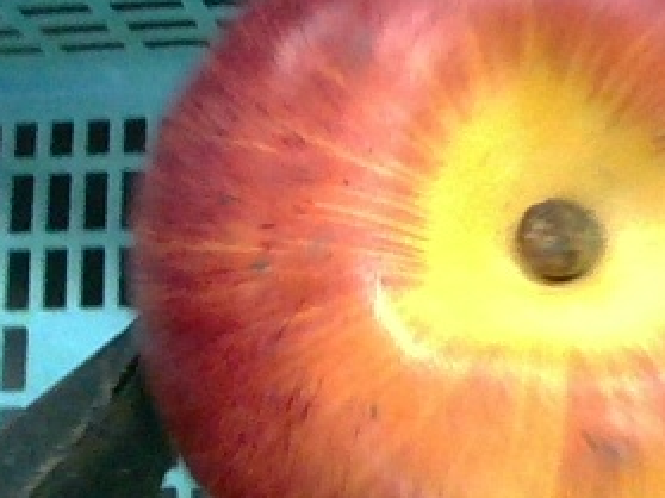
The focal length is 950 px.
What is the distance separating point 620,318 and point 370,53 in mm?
28

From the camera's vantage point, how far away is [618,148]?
0.07 metres

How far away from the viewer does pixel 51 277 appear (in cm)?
35.6

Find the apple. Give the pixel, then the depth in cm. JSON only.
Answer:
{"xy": [551, 275], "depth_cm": 7.3}

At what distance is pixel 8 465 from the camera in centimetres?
7.9

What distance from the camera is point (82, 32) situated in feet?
1.05

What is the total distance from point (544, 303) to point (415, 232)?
0.037 feet

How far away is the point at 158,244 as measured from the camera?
0.08 meters

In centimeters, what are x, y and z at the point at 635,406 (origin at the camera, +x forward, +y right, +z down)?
(6.8, 2.2, 1.1)

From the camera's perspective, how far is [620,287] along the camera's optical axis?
7.3 cm

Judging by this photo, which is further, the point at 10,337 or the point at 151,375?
the point at 10,337

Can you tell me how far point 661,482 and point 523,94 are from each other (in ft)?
0.10

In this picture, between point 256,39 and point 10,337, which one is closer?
point 256,39

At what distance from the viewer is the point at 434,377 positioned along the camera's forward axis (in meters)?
0.07

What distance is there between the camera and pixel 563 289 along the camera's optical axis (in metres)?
0.07

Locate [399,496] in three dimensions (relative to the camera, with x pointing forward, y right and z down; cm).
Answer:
(7.0, 0.5, 1.8)
